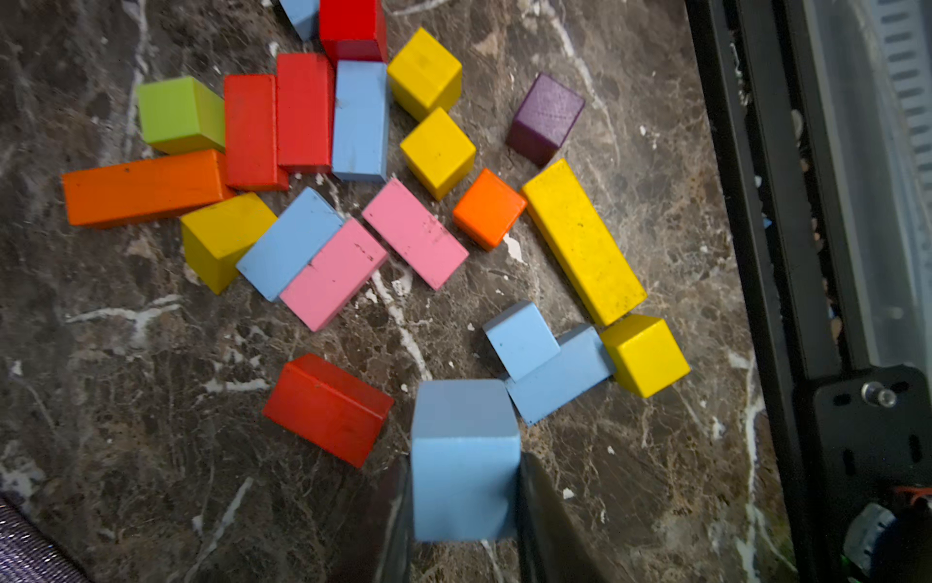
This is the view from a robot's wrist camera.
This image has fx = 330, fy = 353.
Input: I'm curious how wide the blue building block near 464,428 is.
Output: Approx. 2.8 centimeters
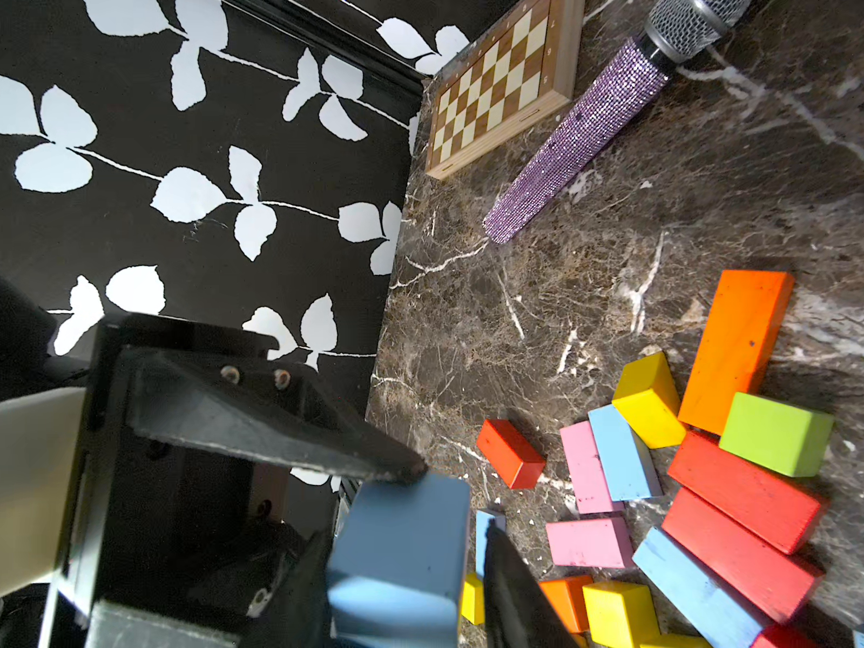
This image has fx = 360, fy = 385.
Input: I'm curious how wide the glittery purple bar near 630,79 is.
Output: Approx. 3.8 centimeters
